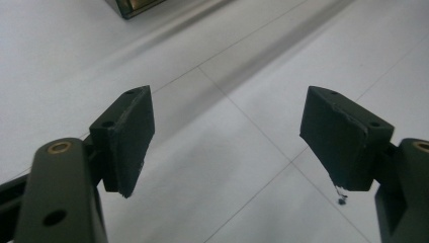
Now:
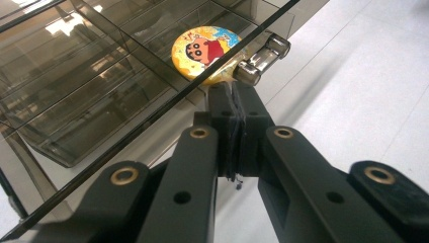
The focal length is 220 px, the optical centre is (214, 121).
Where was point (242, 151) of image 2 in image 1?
on the gripper
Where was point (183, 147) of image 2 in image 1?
on the gripper
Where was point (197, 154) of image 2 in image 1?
on the gripper
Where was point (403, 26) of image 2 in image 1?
out of view
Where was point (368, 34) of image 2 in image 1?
out of view
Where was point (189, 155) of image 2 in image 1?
on the gripper
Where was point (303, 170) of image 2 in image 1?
on the gripper
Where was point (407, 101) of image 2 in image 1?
out of view
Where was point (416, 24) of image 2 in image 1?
out of view
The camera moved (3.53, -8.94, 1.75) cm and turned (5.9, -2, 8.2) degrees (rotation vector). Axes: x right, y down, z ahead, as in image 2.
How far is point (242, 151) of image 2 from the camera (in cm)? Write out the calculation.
Match in image 1: it moves with the camera, so can't triangulate
Depth by eye ≈ 8.9 cm
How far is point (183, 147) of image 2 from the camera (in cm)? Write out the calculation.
Match in image 1: it moves with the camera, so can't triangulate
Depth by eye ≈ 7.2 cm
